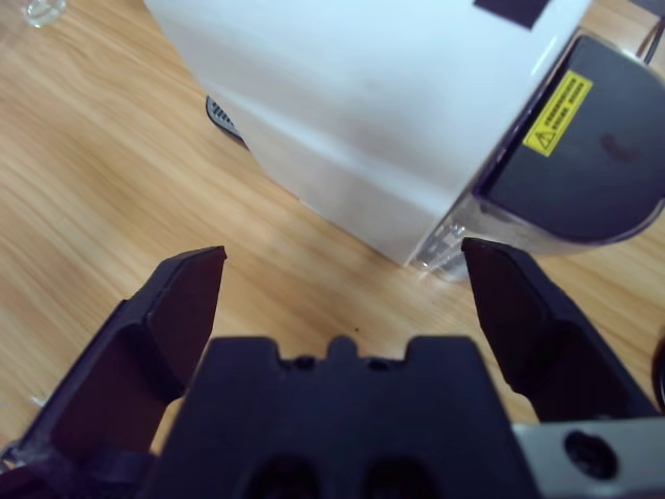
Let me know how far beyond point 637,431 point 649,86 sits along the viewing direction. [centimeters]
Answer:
8.9 centimeters.
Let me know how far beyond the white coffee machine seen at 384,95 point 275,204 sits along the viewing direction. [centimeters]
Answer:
19.5 centimeters.
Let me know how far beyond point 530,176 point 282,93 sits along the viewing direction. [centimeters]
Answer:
2.5 centimeters.
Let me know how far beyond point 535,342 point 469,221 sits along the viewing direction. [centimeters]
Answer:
7.7 centimeters.
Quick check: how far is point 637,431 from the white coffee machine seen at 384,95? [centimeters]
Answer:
12.1 centimeters.
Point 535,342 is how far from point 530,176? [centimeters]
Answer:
8.4 centimeters.
